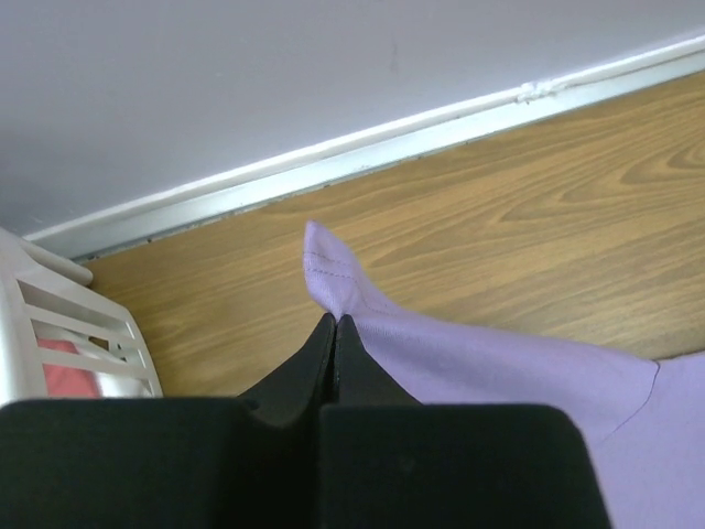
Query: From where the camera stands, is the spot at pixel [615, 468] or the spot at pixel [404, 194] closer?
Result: Going with the spot at pixel [615, 468].
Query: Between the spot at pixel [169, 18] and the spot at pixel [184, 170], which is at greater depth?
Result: the spot at pixel [184, 170]
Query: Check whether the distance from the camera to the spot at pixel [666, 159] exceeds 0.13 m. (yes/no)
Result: yes
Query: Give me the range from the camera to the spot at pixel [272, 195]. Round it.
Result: Its depth is about 0.33 m.
